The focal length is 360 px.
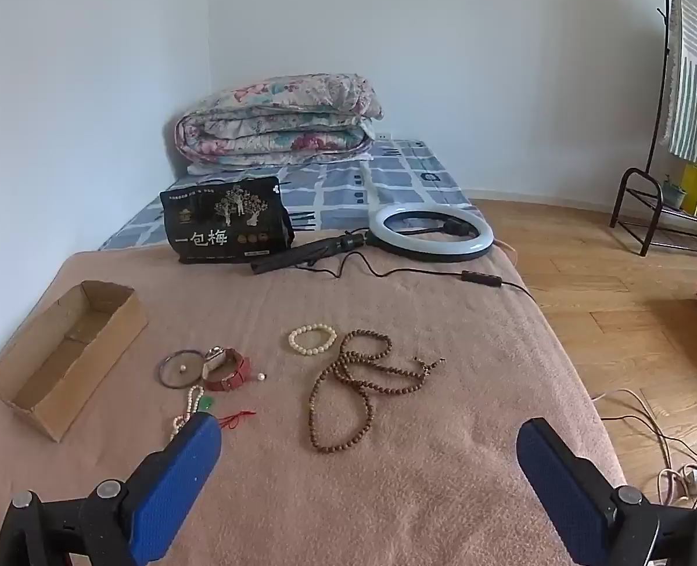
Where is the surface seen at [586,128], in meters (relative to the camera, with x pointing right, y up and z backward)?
(1.271, 0.879, -1.497)

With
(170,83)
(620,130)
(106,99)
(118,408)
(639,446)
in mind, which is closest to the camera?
(118,408)

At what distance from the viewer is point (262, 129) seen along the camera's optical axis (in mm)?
1164

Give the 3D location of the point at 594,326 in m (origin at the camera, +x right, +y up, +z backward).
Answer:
(0.773, -0.124, -0.927)

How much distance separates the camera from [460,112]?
5.056 feet

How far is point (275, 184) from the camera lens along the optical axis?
57.3cm

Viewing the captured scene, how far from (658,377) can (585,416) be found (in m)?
0.74

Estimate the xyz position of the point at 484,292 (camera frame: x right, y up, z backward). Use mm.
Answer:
(215, -13, -540)

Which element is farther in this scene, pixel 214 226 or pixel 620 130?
pixel 620 130

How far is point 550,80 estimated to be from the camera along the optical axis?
1393mm

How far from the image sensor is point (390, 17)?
1299 mm

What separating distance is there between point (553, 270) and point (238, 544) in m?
1.33

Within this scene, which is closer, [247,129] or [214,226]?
[214,226]

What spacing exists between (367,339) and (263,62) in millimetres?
1529

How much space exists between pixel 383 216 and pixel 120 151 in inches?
32.32

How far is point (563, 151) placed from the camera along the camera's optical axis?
1593 mm

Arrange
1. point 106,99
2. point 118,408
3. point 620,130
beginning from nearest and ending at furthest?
point 118,408, point 106,99, point 620,130

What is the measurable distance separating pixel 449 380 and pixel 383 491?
0.16m

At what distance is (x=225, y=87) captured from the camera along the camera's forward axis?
4.836ft

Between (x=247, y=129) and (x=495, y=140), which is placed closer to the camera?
(x=247, y=129)

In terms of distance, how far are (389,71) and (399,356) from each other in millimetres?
1489

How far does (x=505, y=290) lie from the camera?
1.788 feet

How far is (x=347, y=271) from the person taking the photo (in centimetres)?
60.1
